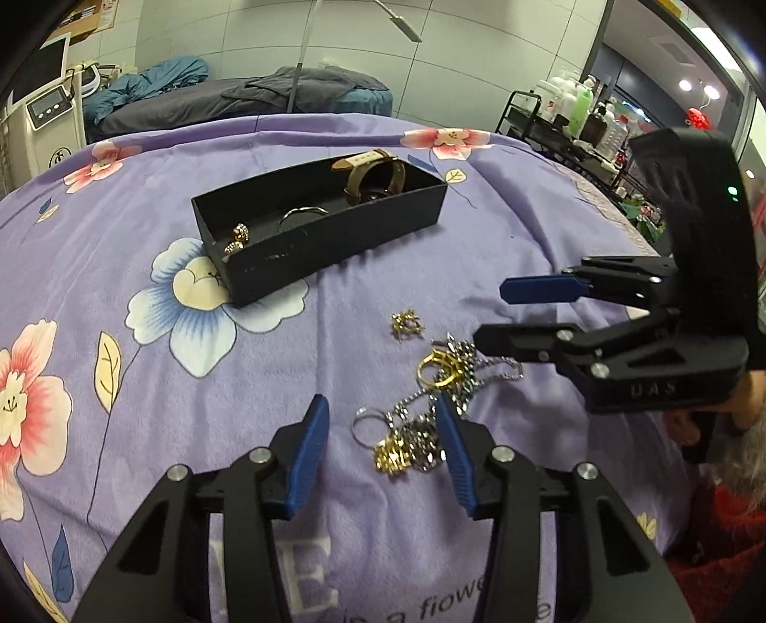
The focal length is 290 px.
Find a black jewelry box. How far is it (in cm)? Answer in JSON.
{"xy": [283, 254], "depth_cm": 16.6}
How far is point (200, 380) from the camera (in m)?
0.133
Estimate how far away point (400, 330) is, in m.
0.174
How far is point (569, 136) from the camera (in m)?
0.574
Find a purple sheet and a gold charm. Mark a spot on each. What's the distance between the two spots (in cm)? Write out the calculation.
Purple sheet: pixel (176, 394), depth ≈ 12.4 cm
Gold charm: pixel (405, 323), depth ≈ 17.8 cm
Gap across the image ≈ 12.8 cm
Depth gap = 17.8 − 12.4 = 5.4 cm
Total distance = √(gap across the image² + depth gap²) = √(12.8² + 5.4²) = 13.9 cm
